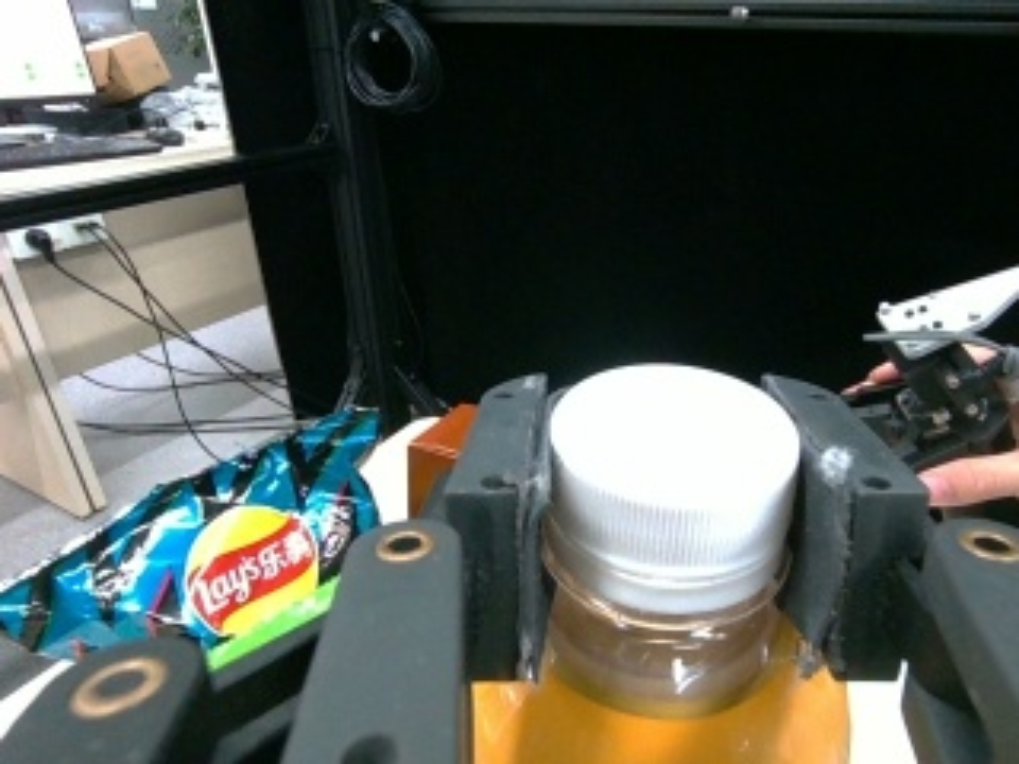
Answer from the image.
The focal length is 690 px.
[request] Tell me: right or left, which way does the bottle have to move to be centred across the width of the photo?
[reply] left
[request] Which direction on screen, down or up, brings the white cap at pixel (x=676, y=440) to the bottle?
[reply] down
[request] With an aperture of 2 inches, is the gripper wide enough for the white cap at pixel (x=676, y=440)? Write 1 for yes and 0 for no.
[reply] 1
